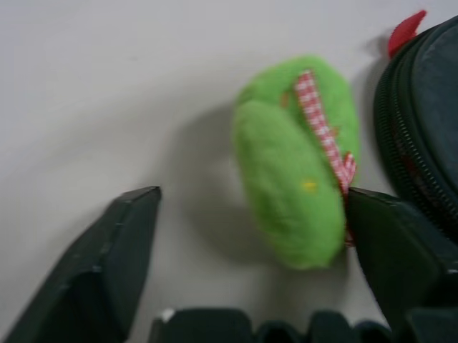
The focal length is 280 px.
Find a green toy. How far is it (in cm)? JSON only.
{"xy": [293, 179], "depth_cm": 7.7}
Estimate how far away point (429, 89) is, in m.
0.122
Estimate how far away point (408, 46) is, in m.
0.142
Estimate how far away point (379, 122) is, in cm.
12.8
